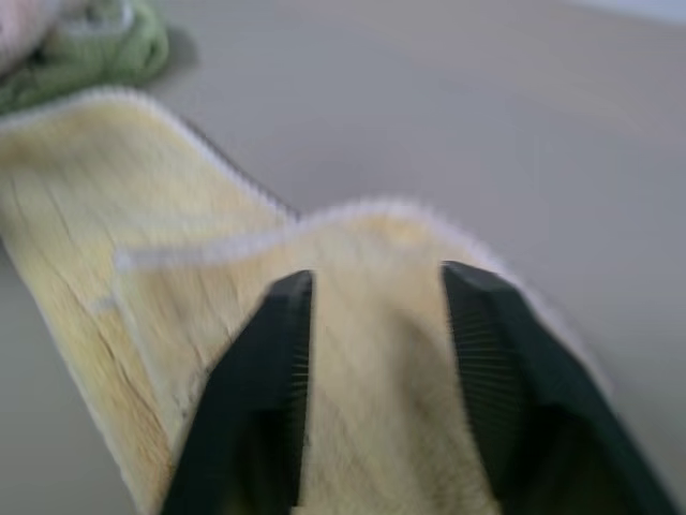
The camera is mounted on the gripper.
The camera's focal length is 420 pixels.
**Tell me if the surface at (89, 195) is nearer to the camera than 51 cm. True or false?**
True.

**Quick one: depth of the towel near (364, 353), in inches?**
4.9

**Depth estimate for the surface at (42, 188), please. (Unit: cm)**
21.9

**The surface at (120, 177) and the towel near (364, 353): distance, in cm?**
17.5

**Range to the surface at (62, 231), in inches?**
7.6

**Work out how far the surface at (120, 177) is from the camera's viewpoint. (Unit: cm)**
22.6

